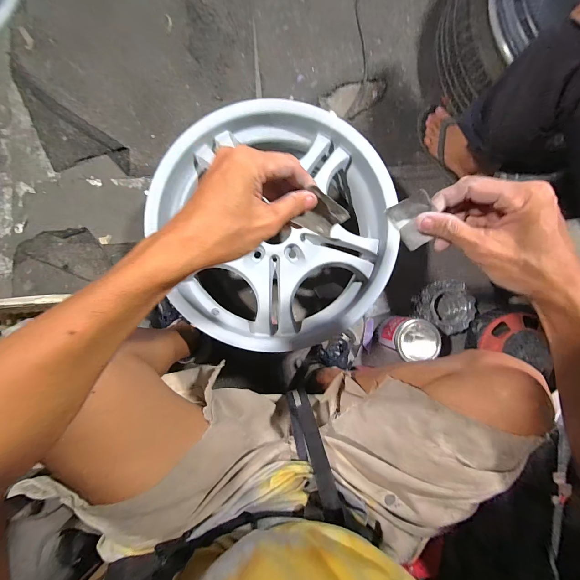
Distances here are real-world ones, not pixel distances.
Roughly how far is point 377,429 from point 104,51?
1.045 m

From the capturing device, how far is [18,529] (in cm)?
59.7

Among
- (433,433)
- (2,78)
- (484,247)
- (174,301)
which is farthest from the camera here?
(2,78)

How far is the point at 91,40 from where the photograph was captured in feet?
2.409

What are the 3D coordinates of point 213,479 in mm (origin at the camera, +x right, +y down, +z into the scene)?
(-100, 245, 376)

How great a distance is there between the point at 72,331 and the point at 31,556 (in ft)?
2.581

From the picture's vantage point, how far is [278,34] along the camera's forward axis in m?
0.750

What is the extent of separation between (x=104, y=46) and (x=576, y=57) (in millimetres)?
962

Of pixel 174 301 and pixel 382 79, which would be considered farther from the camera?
pixel 382 79

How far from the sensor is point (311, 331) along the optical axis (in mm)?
542

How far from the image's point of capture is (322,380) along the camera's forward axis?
64.5 centimetres

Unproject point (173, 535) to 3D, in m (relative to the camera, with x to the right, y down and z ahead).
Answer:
(-0.136, 0.286, 0.338)

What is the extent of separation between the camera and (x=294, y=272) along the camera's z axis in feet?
1.786

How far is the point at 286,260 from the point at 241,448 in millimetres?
328

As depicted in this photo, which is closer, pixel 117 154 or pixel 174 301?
pixel 174 301

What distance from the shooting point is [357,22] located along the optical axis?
0.770 m

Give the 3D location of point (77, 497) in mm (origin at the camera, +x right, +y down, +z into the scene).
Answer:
(-217, 212, 296)

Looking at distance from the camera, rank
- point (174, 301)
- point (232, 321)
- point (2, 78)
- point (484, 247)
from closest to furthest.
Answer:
point (484, 247) < point (174, 301) < point (232, 321) < point (2, 78)

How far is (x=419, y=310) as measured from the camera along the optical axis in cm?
73.5

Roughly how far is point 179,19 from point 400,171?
679mm

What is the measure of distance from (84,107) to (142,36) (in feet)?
0.770

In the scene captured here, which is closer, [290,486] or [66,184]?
[290,486]

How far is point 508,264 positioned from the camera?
0.809ft
